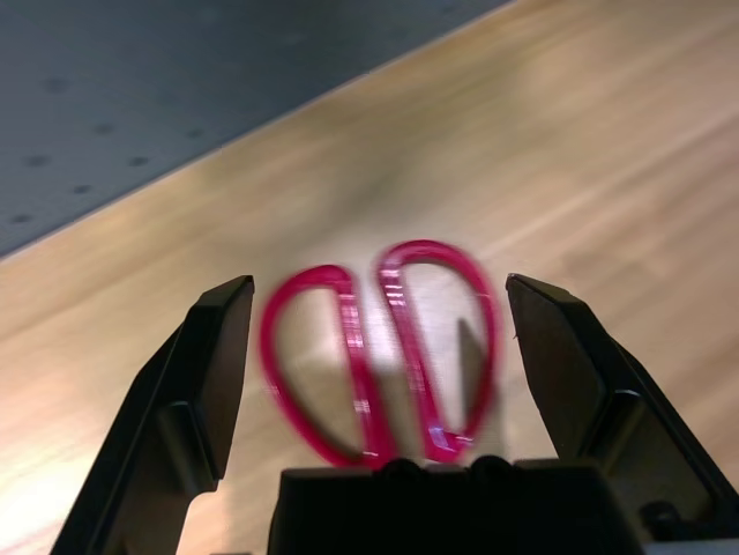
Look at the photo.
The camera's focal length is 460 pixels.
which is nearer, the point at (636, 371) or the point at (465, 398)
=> The point at (636, 371).
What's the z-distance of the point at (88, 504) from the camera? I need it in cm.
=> 6.1cm.
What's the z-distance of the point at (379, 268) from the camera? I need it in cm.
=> 17.5cm.
